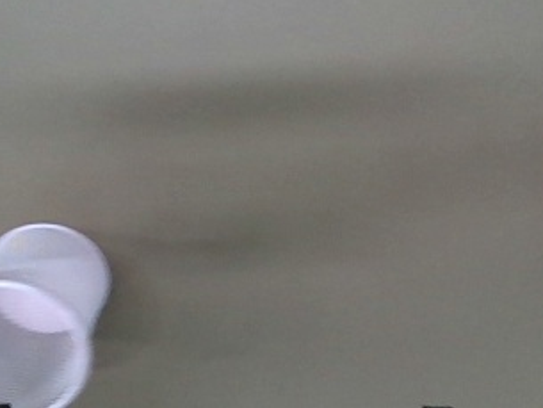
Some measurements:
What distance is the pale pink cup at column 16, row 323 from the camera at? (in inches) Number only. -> 18.4
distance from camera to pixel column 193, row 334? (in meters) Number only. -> 0.491
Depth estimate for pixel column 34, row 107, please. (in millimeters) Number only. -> 430
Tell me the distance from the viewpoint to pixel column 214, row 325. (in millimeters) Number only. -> 490
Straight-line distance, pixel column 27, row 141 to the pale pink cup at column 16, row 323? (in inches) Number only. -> 4.9
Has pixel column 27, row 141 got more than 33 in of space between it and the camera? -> No.
